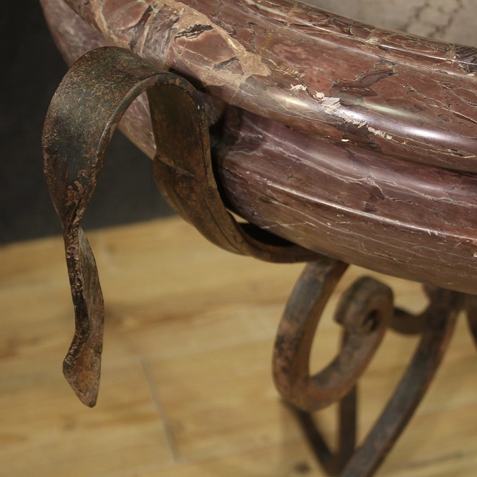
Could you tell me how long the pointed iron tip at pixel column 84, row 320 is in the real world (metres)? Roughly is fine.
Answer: 0.10
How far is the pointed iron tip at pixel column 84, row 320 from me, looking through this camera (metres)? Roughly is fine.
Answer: 0.54
